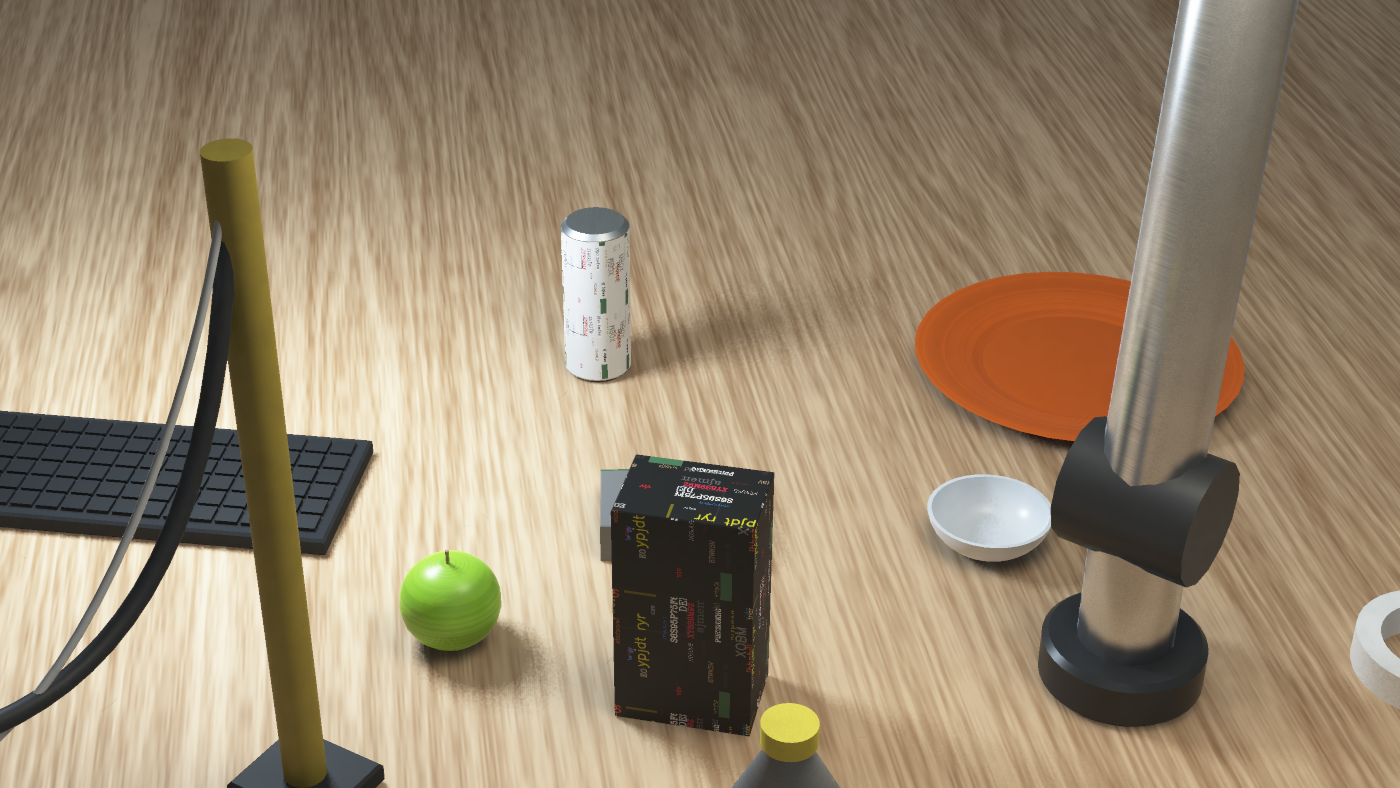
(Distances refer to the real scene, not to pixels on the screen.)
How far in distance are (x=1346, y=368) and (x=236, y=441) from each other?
2.899ft

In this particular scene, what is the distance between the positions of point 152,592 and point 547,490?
0.497m

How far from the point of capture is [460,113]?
6.934 ft

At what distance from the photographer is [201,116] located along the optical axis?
6.903ft

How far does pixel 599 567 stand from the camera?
4.883ft

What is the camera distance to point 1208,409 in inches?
49.57

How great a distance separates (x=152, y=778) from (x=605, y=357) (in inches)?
20.74

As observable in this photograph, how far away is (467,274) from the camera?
1.839m

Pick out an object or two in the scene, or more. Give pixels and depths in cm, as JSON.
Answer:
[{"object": "plate", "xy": [1036, 350], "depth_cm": 173.0}, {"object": "box", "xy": [691, 593], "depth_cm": 128.9}]

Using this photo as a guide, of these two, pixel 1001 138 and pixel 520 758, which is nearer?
pixel 520 758

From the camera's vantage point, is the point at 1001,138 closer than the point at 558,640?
No

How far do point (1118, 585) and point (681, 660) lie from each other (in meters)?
0.276

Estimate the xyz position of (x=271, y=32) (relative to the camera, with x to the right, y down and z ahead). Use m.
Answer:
(-0.462, -0.390, 2.282)

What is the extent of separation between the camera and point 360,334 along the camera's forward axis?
1.753 meters

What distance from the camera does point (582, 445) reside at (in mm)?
1617

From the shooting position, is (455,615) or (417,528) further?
(417,528)

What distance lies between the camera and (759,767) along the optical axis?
1081mm

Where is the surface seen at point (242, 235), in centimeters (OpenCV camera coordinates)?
(-23.2, -8.1, 107.5)
